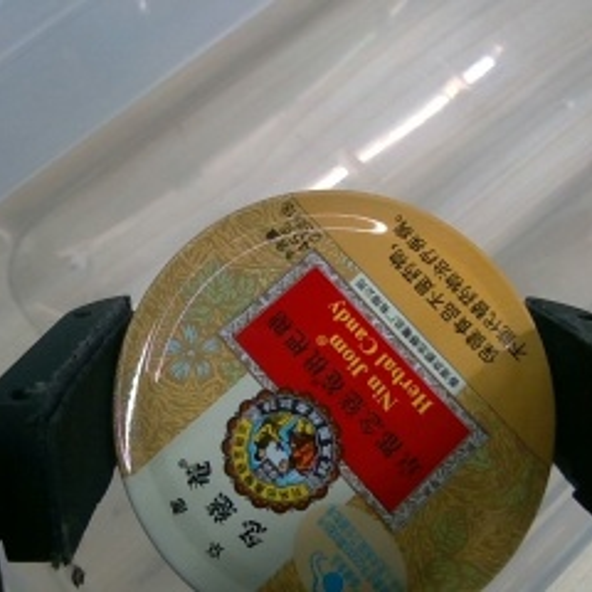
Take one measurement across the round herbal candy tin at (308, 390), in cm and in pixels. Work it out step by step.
Real span ~ 6.6 cm
Edge pixels: (117, 390), (551, 390)
Span in the image = 551 - 117 = 434 px
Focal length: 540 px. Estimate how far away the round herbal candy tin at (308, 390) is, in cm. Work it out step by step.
Depth = focal length * real span / span in the image = 540 * 6.6 / 434 = 8.2 cm
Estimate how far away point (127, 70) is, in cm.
23.7
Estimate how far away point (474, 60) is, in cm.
23.7
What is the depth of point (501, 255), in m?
0.22
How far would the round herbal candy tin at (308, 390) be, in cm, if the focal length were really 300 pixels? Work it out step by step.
Depth = focal length * real span / span in the image = 300 * 6.6 / 434 = 4.6 cm
